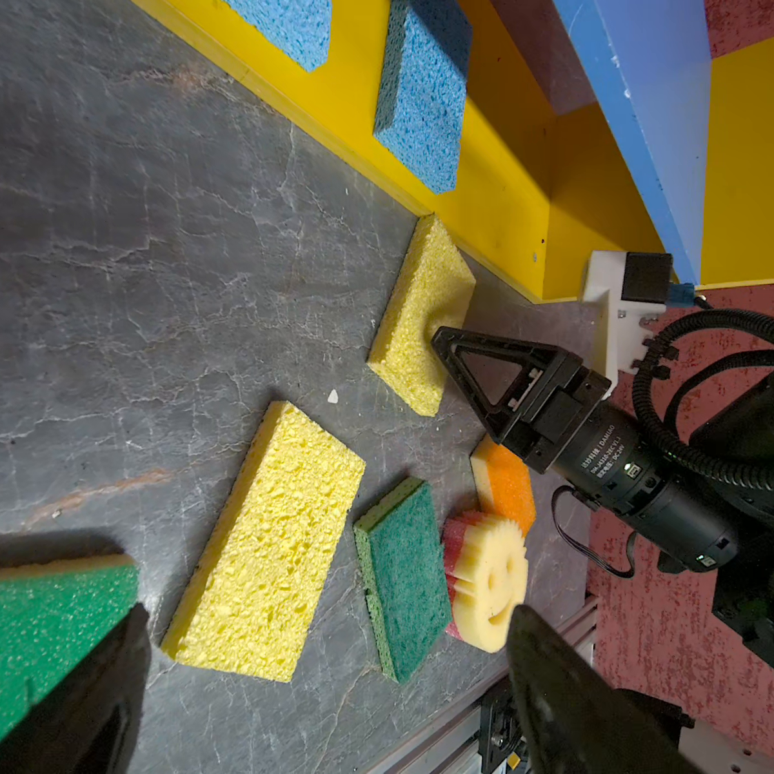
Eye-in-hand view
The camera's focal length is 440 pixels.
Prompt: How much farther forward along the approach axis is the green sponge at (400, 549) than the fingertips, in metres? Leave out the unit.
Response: 0.155

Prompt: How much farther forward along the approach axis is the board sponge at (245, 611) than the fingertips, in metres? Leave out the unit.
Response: 0.082

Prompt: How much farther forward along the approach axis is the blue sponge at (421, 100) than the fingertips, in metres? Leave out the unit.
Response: 0.265

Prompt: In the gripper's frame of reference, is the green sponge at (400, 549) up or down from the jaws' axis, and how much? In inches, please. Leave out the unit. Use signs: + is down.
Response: 5.4

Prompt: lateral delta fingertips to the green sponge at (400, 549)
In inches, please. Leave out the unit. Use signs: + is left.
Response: -2.0

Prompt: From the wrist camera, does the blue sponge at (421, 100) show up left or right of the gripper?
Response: right

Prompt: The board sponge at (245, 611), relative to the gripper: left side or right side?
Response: left

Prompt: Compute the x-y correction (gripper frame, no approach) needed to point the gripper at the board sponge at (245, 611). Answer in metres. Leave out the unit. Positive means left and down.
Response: [0.039, 0.099]

